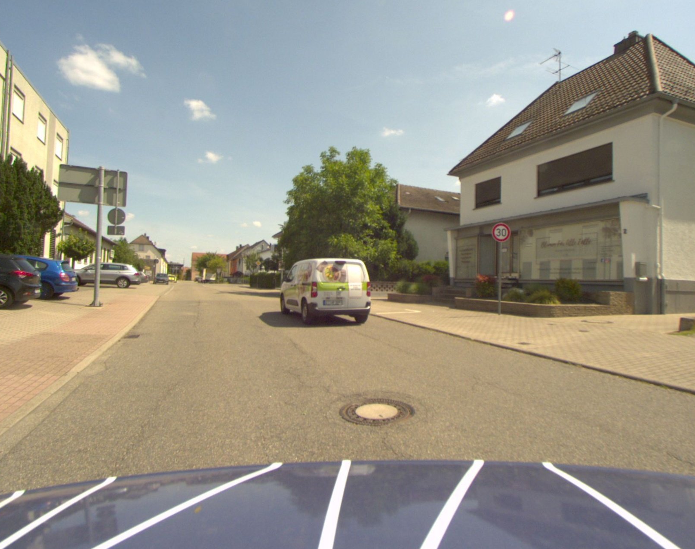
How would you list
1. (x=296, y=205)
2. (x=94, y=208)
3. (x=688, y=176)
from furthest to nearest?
(x=296, y=205)
(x=688, y=176)
(x=94, y=208)

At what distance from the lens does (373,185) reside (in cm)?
2563

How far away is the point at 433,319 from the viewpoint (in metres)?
12.4

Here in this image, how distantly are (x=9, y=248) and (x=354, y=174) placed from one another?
56.4ft

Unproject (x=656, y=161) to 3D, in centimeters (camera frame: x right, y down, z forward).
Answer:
(1067, -389, 1340)

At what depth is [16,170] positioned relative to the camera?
1507 centimetres

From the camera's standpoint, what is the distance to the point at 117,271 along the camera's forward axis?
84.5ft

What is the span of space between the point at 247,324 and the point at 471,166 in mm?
15348

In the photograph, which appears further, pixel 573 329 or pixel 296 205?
pixel 296 205

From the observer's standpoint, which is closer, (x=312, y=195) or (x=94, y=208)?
(x=94, y=208)

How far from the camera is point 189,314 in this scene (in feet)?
45.6

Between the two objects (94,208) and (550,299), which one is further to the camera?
(94,208)

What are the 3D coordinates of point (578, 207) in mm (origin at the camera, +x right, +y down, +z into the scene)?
(9449, -2736, 15917)

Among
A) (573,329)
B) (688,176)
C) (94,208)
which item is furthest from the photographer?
(688,176)

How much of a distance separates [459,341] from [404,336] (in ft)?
4.67

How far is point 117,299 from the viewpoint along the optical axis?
663 inches

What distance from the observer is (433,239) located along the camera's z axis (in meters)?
29.7

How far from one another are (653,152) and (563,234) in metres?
3.97

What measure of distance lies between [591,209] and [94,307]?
1772 cm

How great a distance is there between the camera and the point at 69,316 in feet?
37.6

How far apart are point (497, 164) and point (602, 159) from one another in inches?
214

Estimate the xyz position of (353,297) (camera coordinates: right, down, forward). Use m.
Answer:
(0.17, 0.60, 10.42)

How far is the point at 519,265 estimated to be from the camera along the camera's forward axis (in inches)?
695
